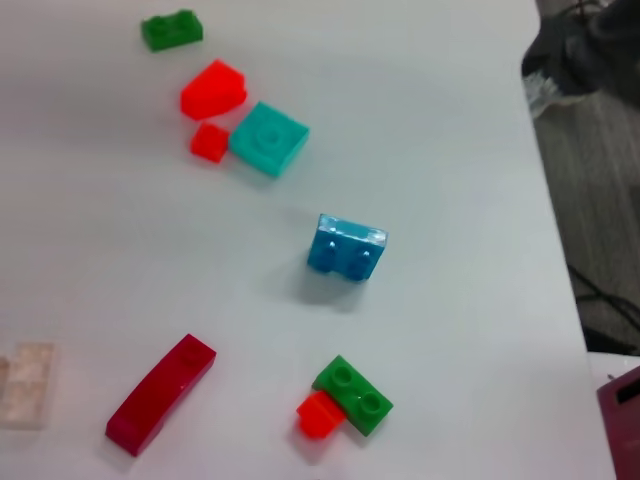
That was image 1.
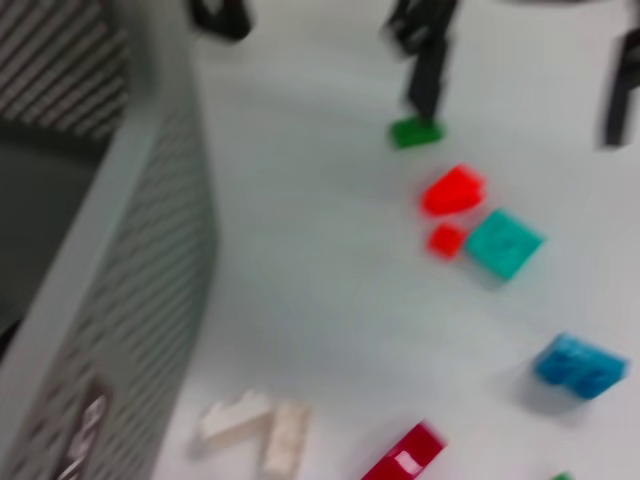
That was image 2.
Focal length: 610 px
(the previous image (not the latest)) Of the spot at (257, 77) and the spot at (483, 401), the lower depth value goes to the spot at (483, 401).
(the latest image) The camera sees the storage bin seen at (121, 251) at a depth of 183 mm.
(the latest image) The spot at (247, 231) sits 341 mm from the camera.
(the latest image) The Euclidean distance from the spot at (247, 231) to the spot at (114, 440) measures 156 mm.
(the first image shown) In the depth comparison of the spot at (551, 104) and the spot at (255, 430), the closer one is the spot at (255, 430).
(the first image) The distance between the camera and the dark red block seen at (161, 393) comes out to 239 mm.
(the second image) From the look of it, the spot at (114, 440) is 207 mm from the camera.
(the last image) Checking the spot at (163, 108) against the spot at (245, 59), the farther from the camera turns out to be the spot at (245, 59).
